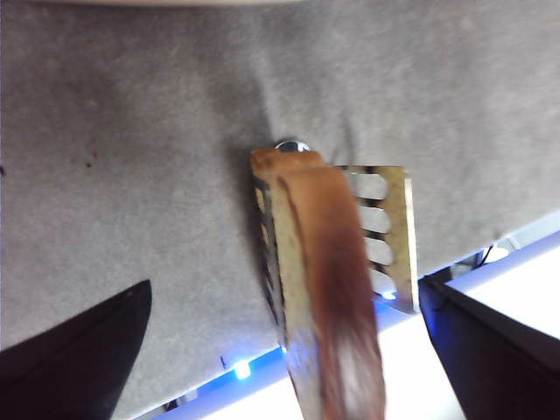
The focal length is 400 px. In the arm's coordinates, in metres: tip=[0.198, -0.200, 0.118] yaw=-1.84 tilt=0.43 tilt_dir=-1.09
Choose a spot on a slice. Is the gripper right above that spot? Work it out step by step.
Slice: pixel (324, 290)
Going straight down, the gripper lands at: (286, 290)
Gap right in the image ≈ 0.000 m
Gap up in the image ≈ 0.008 m
Image right, in the arm's axes = (cos(yaw), sin(yaw)) = (cos(-1.84), sin(-1.84)) = (-0.266, -0.964)
Image up, in the arm's axes = (-sin(yaw), cos(yaw)) = (0.964, -0.266)
Move = gap right * image right + gap up * image up = 0.000 * (-0.266, -0.964) + 0.008 * (0.964, -0.266) = (0.008, -0.002) m
Goal = tip + move = (0.198, -0.200) + (0.008, -0.002) = (0.206, -0.202) m
Distance to move = sqrt(0.008^2 + (-0.002)^2) = 0.008 m
Lined up (within 0.02 m)? 0.008 < 0.02, so yes
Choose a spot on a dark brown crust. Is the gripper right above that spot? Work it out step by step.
Dark brown crust: pixel (327, 262)
Going straight down, the gripper lands at: (286, 290)
Gap right in the image ≈ 0.001 m
Gap up in the image ≈ 0.015 m
Image right, in the arm's axes = (cos(yaw), sin(yaw)) = (cos(-1.84), sin(-1.84)) = (-0.266, -0.964)
Image up, in the arm's axes = (-sin(yaw), cos(yaw)) = (0.964, -0.266)
Move = gap right * image right + gap up * image up = 0.001 * (-0.266, -0.964) + 0.015 * (0.964, -0.266) = (0.014, -0.005) m
Goal = tip + move = (0.198, -0.200) + (0.014, -0.005) = (0.212, -0.205) m
Distance to move = sqrt(0.014^2 + (-0.005)^2) = 0.015 m
Lined up (within 0.02 m)? 0.015 < 0.02, so yes
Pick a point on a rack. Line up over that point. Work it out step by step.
Rack: pixel (387, 230)
Going straight down, the gripper lands at: (286, 290)
Gap right in the image ≈ 0.087 m
Gap up in the image ≈ 0.008 m
Image right, in the arm's axes = (cos(yaw), sin(yaw)) = (cos(-1.84), sin(-1.84)) = (-0.266, -0.964)
Image up, in the arm's axes = (-sin(yaw), cos(yaw)) = (0.964, -0.266)
Move = gap right * image right + gap up * image up = 0.087 * (-0.266, -0.964) + 0.008 * (0.964, -0.266) = (-0.015, -0.086) m
Goal = tip + move = (0.198, -0.200) + (-0.015, -0.086) = (0.183, -0.286) m
Distance to move = sqrt((-0.015)^2 + (-0.086)^2) = 0.087 m
Lined up before moving (within 0.02 m)? 0.087 >= 0.02, so no
